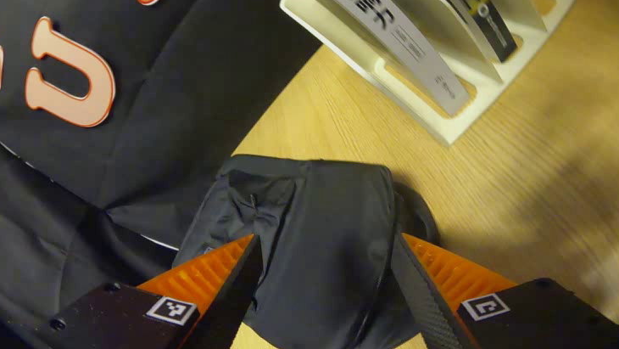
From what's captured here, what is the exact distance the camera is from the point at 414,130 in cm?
29.4

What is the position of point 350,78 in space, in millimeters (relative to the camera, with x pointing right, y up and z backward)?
(73, 190, -445)

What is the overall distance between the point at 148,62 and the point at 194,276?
0.637 meters

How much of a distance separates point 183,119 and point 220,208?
0.379 meters

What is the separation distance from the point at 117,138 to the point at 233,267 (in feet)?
2.622

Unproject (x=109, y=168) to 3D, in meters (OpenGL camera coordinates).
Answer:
(-0.683, -0.010, -0.752)

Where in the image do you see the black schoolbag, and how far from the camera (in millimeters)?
(319, 254), 273 millimeters

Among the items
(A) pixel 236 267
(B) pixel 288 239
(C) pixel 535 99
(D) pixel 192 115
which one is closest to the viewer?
(A) pixel 236 267

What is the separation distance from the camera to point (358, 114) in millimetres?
389

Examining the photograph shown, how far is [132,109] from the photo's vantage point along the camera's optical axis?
24.12 inches

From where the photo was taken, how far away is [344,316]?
215 mm

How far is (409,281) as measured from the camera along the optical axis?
4.50 inches

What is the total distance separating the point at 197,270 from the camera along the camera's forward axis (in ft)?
0.359

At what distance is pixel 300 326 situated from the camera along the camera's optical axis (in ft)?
0.779

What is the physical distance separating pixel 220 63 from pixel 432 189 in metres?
0.575

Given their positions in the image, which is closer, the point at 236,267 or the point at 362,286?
the point at 236,267

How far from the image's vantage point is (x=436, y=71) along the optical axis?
0.676ft

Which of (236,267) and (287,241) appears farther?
(287,241)
